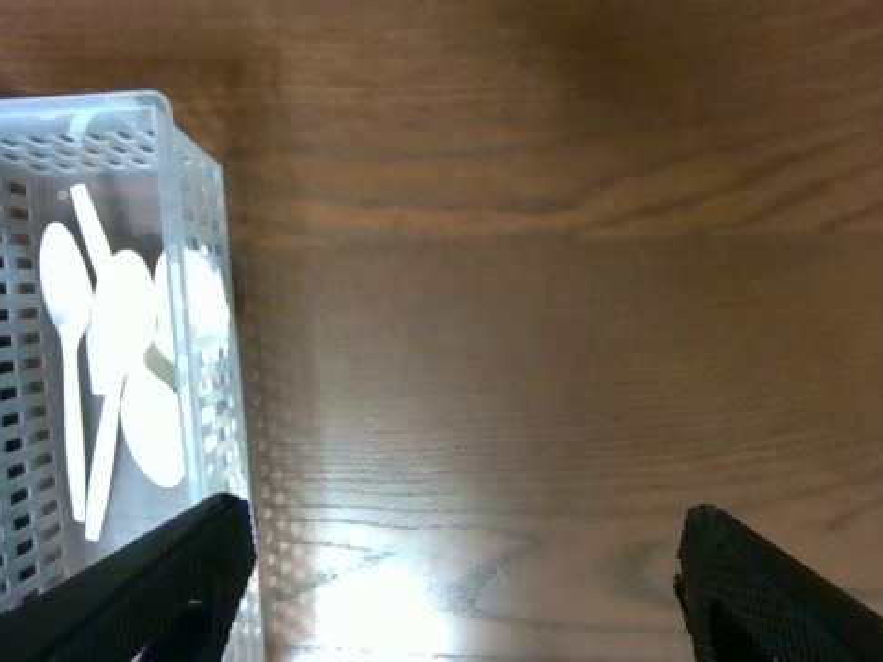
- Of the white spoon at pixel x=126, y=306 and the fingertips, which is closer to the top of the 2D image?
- the white spoon at pixel x=126, y=306
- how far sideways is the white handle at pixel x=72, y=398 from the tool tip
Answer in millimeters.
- left by 219 mm
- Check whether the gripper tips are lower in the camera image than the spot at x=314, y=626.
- no
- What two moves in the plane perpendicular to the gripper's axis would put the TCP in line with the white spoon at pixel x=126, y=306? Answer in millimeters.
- left by 184 mm, then down by 52 mm
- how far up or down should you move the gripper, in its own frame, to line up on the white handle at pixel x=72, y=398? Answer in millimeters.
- down by 102 mm
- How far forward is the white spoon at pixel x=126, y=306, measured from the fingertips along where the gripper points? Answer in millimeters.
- approximately 226 mm
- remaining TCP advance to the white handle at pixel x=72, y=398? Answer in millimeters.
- approximately 212 mm
